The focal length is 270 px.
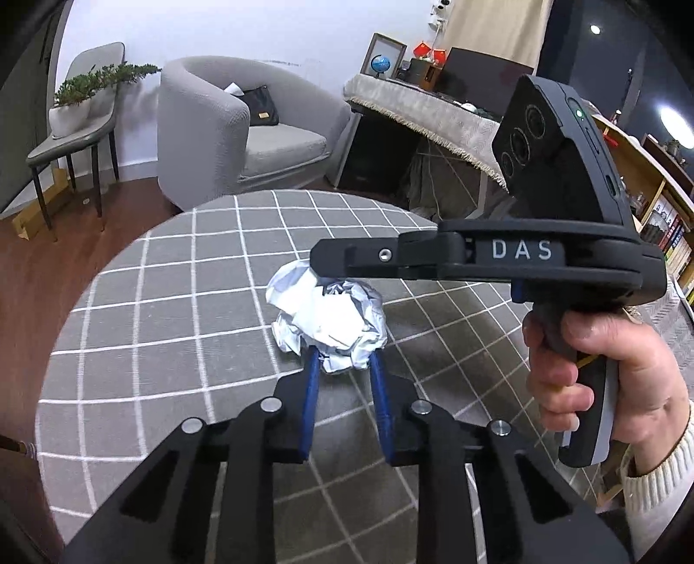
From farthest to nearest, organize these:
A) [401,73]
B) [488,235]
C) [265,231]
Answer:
[401,73], [265,231], [488,235]

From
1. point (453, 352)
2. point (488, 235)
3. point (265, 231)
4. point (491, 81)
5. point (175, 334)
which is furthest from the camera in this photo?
point (491, 81)

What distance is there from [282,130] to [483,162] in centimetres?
78.8

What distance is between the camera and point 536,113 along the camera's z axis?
81 millimetres

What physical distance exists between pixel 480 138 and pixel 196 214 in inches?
35.72

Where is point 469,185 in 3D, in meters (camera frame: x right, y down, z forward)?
(0.644, -0.529, 1.204)

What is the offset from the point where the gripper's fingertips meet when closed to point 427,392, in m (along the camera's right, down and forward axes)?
(0.053, 0.033, 0.025)

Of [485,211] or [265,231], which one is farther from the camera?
[485,211]

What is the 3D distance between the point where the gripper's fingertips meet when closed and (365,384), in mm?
31

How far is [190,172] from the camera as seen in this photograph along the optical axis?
695 mm

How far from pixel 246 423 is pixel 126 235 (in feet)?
3.739

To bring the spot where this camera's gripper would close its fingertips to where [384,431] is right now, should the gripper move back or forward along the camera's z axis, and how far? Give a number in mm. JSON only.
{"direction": "back", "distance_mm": 56}

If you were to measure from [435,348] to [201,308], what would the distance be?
0.532 ft

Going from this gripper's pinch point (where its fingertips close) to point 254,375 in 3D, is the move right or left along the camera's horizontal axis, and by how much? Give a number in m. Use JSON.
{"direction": "left", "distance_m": 0.048}

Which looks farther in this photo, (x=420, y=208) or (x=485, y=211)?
(x=420, y=208)

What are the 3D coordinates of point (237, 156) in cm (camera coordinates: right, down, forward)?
(-30.0, -36.4, 63.6)

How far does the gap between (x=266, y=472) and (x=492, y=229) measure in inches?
3.62

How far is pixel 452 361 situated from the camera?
179mm

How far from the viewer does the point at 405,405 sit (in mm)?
82

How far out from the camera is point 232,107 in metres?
0.510

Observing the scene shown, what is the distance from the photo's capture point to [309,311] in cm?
12.7

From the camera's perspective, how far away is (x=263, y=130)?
892 millimetres

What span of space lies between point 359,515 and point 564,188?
18.1 centimetres

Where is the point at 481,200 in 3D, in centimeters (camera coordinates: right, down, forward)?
(59.1, -37.7, 100.6)

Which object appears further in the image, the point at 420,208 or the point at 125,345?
the point at 420,208

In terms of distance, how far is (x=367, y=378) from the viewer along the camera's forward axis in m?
0.152

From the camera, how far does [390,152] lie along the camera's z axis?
141.8 cm
